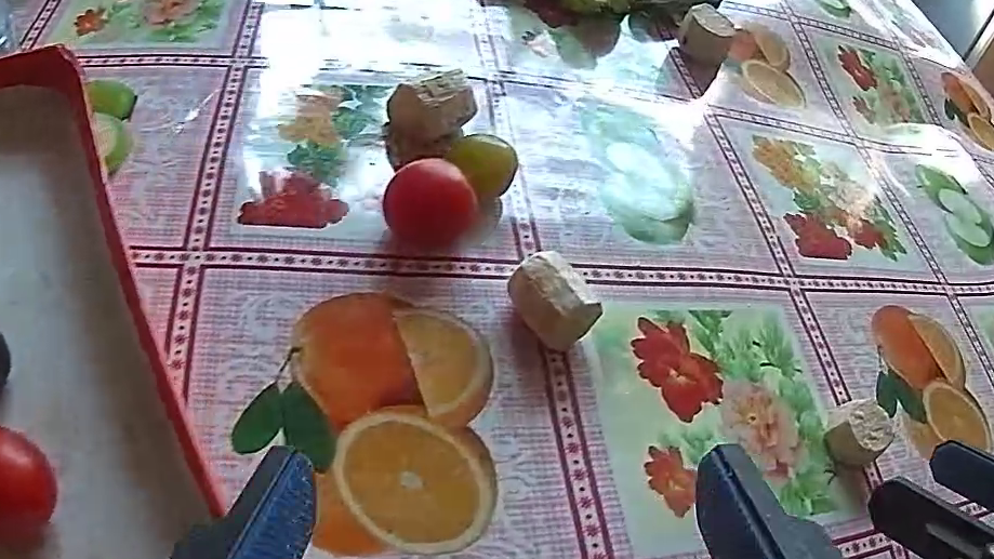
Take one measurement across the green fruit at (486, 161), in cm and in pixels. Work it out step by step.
Real size ≈ 2.7 cm
Edge pixels: (464, 135), (508, 187)
Size in the image = √((508 - 464)² + (187 - 135)²) = 68 px
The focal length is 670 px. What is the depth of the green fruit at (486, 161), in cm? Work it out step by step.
Distance from the camera = focal length · real size / size in the image = 670 · 2.7 / 68 = 26.6 cm
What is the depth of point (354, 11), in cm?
33.0
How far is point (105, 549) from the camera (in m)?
0.146
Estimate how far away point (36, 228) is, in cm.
20.0
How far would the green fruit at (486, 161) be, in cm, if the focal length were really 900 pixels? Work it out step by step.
Distance from the camera = focal length · real size / size in the image = 900 · 2.7 / 68 = 35.7 cm
